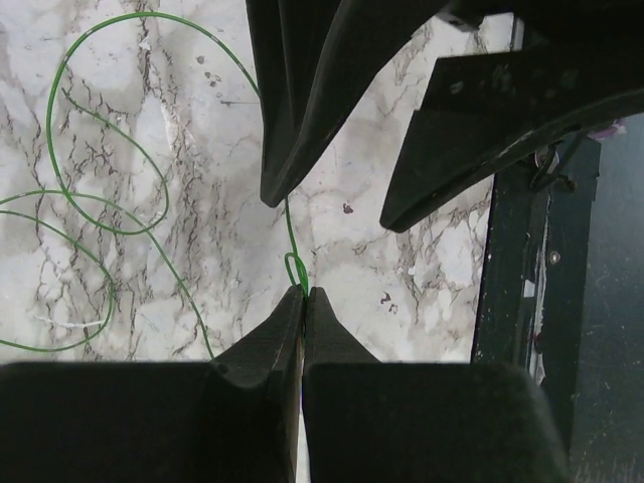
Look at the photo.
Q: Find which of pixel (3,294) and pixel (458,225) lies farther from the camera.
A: pixel (458,225)
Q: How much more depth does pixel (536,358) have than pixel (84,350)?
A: about 12.1cm
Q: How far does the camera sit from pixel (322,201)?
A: about 31.1cm
